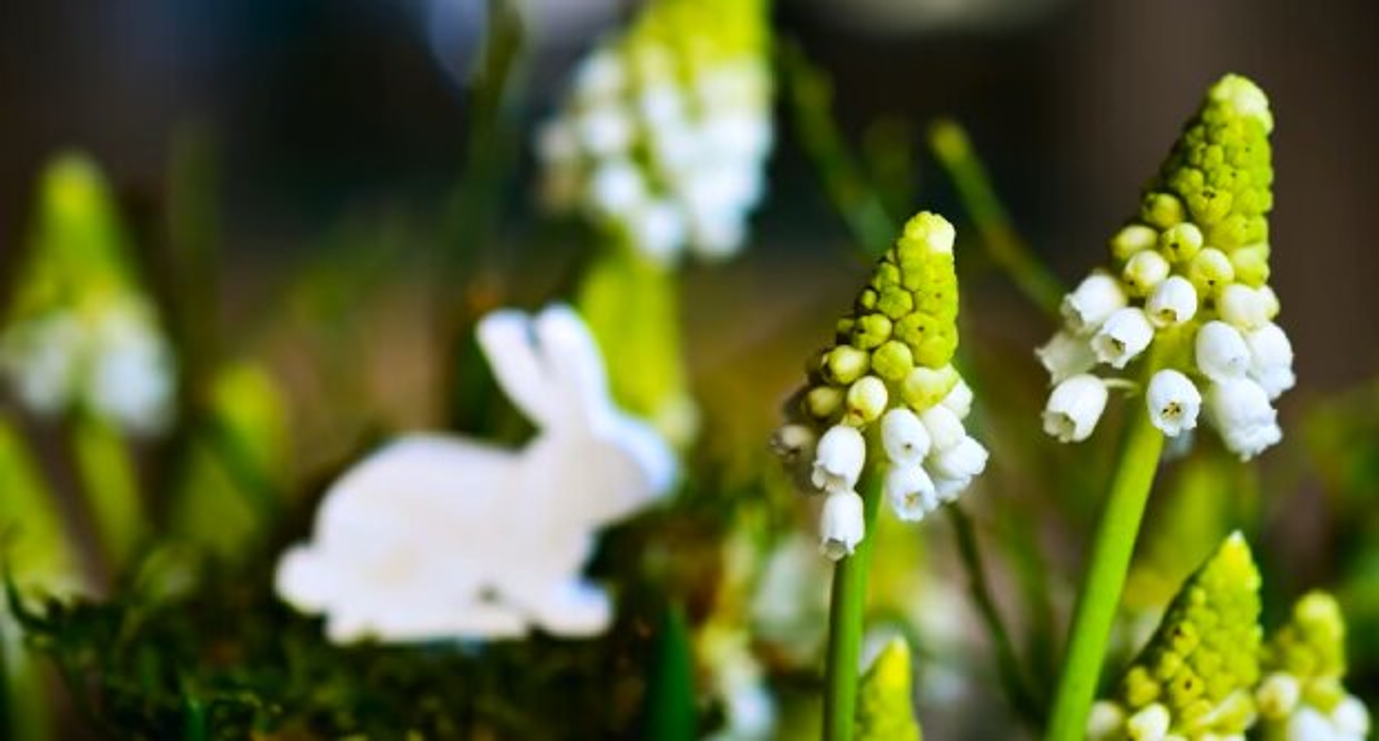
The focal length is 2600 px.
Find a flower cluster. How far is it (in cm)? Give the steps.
Pixel: (1186, 290)
Edge pixels: (1155, 423), (1248, 81)
Apparent size = √((1248 − 1155)² + (423 − 81)²) = 354 px
Actual size ≈ 3.0 cm
Distance = focal length × actual size ÷ apparent size = 2600 × 3.0 ÷ 354 = 22.0 cm
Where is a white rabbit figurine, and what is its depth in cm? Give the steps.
Pixel: (485, 506)
Edge pixels: (330, 626), (614, 408)
Apparent size = √((614 − 330)² + (626 − 408)²) = 358 px
Actual size ≈ 3.8 cm
Distance = focal length × actual size ÷ apparent size = 2600 × 3.8 ÷ 358 = 27.6 cm
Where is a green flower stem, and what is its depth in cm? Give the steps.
Pixel: (993, 216)
Edge pixels: (935, 123), (1055, 314)
Apparent size = √((1055 − 935)² + (314 − 123)²) = 226 px
Actual size ≈ 2.5 cm
Distance = focal length × actual size ÷ apparent size = 2600 × 2.5 ÷ 226 = 28.8 cm
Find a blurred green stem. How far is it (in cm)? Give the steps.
Pixel: (993, 617)
Edge pixels: (953, 504), (1035, 722)
Apparent size = √((1035 − 953)² + (722 − 504)²) = 233 px
Actual size ≈ 2.4 cm
Distance = focal length × actual size ÷ apparent size = 2600 × 2.4 ÷ 233 = 26.8 cm
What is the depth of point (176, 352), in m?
0.340
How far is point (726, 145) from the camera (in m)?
0.313
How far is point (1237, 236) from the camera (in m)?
0.220
